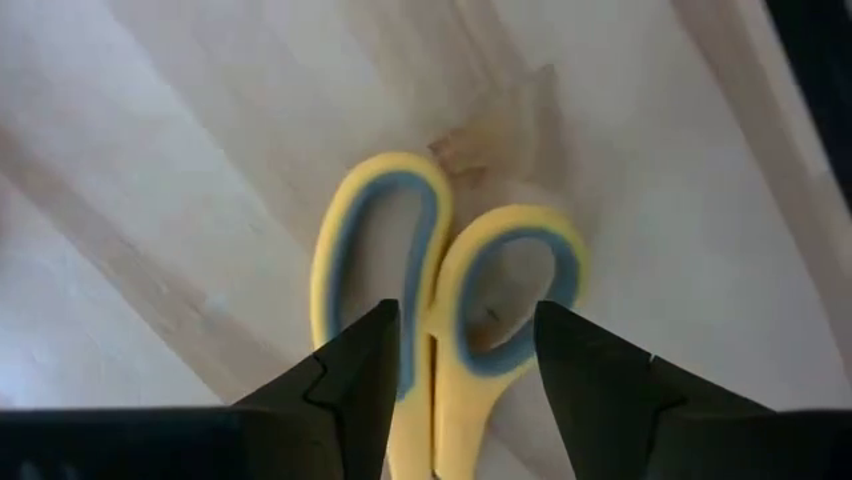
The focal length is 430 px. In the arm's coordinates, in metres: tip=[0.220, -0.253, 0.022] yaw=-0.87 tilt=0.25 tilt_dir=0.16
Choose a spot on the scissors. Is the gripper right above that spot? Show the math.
Scissors: pixel (439, 275)
Where the gripper would land: (454, 297)
Error right in the image ≈ -0.003 m
Error up in the image ≈ 0.007 m
Image right, in the arm's axes = (cos(yaw), sin(yaw)) = (cos(-0.87), sin(-0.87)) = (0.645, -0.764)
Image up, in the arm's axes = (-sin(yaw), cos(yaw)) = (0.764, 0.645)
Move = error right × image right + error up × image up = -0.003 × (0.645, -0.764) + 0.007 × (0.764, 0.645) = (0.003, 0.007) m
Target = tip + move = (0.220, -0.253) + (0.003, 0.007) = (0.223, -0.246) m
Distance to move = √(0.003² + 0.007²) = 0.008 m
Lined up (within 0.02 m)? 0.008 < 0.02, so yes
